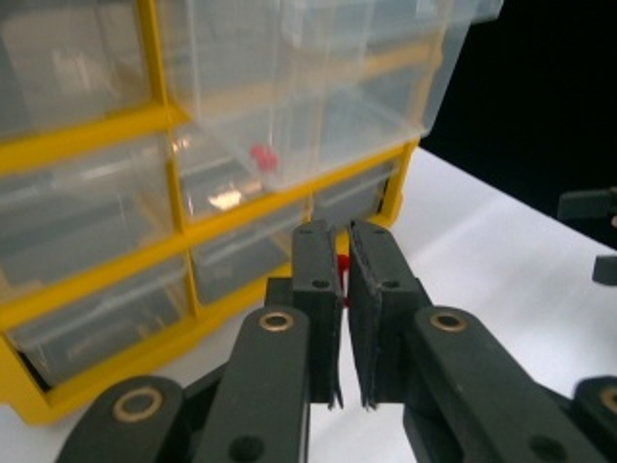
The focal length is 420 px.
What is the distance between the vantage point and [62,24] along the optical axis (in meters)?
0.180

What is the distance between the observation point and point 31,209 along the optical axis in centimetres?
21.1

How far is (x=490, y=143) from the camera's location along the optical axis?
110.4 centimetres

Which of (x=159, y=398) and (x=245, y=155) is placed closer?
(x=159, y=398)

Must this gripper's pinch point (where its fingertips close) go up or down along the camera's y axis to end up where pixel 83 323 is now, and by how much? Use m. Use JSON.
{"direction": "down", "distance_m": 0.052}

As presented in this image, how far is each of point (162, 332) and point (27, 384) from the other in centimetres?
10.0

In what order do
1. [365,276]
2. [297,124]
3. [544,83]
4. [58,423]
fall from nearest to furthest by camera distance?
[365,276], [297,124], [58,423], [544,83]

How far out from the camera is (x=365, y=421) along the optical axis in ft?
1.075

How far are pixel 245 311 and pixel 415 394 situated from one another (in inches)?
13.02

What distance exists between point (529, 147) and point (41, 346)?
3.538 feet

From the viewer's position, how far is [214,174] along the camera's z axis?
0.941 feet

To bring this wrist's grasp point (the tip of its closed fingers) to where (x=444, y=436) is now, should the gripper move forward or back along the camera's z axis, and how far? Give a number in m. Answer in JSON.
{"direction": "back", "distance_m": 0.046}

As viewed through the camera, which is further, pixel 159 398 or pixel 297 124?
pixel 297 124

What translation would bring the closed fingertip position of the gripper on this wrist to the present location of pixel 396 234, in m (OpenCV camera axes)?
(0.097, -0.004, 0.386)

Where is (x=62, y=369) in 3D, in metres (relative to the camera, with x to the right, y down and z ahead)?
(-0.177, 0.099, 0.293)

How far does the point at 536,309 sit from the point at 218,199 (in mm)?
338

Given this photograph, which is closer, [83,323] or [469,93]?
[83,323]

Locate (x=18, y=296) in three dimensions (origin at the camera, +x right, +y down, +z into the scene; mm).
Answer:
(-167, 37, 233)

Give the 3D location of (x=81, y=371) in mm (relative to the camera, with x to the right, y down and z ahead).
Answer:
(-170, 105, 306)

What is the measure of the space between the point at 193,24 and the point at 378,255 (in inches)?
5.77

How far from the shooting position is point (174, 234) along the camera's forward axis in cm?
28.9

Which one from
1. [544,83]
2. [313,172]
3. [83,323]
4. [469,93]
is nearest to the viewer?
[313,172]

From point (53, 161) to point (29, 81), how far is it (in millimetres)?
38

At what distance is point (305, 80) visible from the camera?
152 mm

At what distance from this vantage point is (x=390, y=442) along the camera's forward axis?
317 millimetres

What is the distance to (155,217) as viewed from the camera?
0.271 metres

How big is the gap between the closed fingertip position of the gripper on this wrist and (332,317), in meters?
0.036
